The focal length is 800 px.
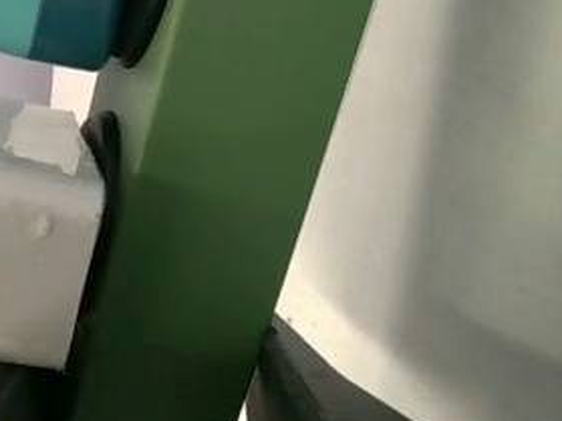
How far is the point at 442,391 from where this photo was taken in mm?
170

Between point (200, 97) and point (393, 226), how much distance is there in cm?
8.4

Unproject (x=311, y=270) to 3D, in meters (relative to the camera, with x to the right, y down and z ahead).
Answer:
(0.008, 0.016, 0.215)

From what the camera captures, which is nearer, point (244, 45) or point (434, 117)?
point (244, 45)

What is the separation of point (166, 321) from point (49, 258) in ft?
0.08

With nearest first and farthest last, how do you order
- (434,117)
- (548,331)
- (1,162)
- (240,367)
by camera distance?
1. (1,162)
2. (240,367)
3. (548,331)
4. (434,117)

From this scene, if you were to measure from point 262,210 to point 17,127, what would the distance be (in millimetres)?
39

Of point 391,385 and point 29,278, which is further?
point 391,385

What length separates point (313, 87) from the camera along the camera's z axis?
0.12 meters

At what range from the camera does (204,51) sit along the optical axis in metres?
0.11

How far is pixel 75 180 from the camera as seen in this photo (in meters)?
0.10

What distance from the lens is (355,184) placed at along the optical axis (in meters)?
0.20

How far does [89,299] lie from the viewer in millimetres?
116

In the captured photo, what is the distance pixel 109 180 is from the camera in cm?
11.6

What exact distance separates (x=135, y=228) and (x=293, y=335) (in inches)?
1.28

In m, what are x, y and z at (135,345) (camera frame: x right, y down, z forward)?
(-0.022, 0.020, 0.118)

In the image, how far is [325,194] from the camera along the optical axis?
0.21 m

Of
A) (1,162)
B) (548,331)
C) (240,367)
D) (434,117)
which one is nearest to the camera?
(1,162)

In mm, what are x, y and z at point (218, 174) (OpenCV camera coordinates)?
(-9, -5, 114)

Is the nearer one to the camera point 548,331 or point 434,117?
point 548,331

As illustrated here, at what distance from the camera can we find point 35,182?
98mm

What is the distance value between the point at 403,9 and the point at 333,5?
0.07 meters

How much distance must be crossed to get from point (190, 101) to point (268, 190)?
1.8 centimetres
